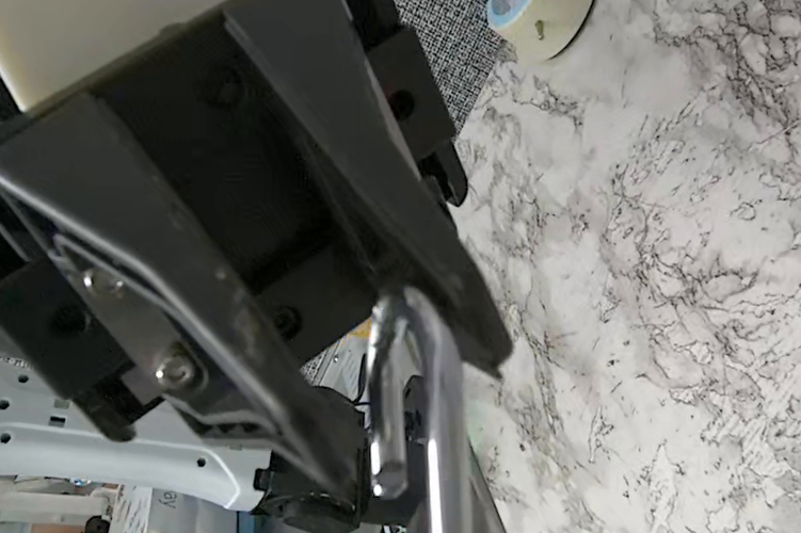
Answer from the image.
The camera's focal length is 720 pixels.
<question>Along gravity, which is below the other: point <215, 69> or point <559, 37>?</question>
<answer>point <559, 37></answer>
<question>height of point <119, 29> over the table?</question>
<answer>0.30 meters</answer>
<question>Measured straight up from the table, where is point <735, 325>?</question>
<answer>0.00 meters</answer>
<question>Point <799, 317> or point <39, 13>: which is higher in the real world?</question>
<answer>point <39, 13></answer>
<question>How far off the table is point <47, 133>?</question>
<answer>0.31 meters</answer>
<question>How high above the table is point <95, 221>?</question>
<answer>0.30 meters</answer>
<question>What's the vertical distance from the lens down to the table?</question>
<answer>0.30 meters</answer>
